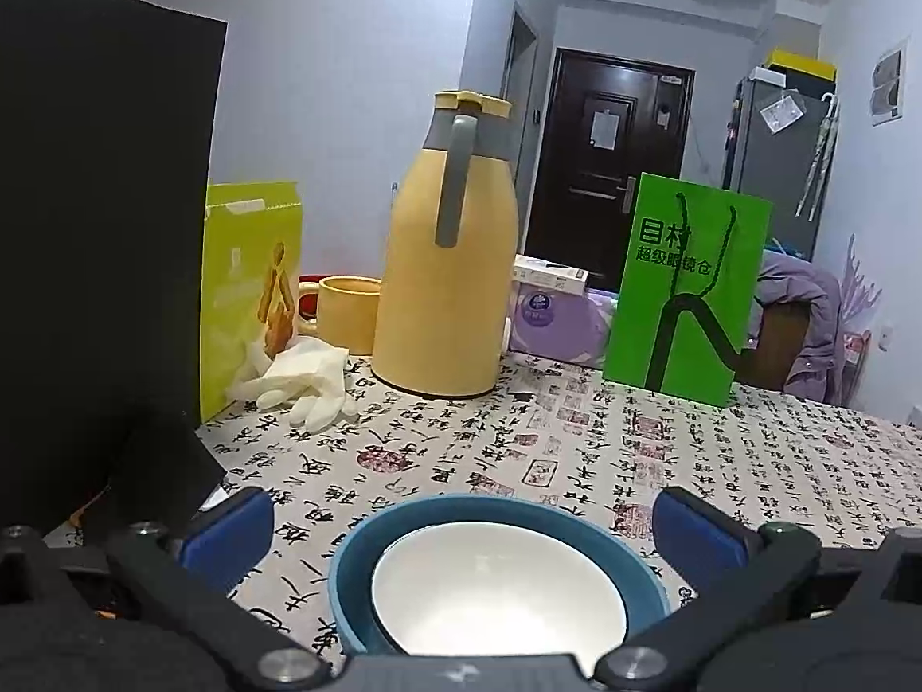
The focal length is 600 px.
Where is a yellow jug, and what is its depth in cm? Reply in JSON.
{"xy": [456, 226], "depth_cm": 56.4}
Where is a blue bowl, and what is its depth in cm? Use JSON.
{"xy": [358, 553], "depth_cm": 26.0}
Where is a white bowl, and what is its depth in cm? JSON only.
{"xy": [451, 589], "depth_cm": 28.3}
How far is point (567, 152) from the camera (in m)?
5.001
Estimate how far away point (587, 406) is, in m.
0.677
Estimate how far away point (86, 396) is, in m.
0.329
